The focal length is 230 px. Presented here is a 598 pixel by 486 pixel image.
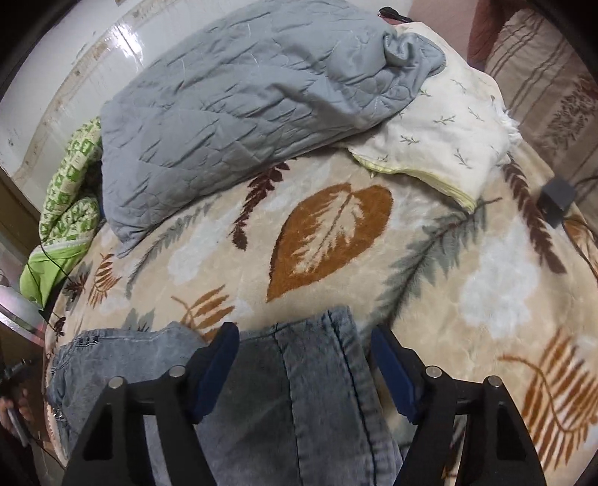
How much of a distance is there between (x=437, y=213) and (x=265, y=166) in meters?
0.240

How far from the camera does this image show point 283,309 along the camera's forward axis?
0.206 metres

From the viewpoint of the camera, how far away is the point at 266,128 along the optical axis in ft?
0.876

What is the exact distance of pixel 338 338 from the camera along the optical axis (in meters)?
0.155

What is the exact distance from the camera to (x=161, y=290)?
276mm

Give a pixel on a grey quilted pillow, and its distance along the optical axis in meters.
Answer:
(243,112), 0.251 meters

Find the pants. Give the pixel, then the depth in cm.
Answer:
(299, 393), 14.3 cm

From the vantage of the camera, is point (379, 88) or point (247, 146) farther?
point (247, 146)

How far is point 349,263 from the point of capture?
21.5 cm

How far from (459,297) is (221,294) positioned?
23.6cm

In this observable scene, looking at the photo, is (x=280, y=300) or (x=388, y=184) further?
(x=388, y=184)

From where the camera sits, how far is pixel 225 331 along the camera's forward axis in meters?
0.101

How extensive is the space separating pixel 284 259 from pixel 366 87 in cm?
22.3

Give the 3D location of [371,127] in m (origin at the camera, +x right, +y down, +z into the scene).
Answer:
(0.095, -0.156, 0.270)

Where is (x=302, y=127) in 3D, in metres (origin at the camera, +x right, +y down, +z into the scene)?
(0.004, -0.150, 0.273)

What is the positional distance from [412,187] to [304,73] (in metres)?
0.188

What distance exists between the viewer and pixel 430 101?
204 millimetres

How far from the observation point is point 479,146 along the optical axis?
0.581 feet

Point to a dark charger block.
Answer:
(557, 198)

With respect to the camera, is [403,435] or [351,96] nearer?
[403,435]

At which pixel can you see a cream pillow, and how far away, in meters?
(449, 142), 0.194 meters
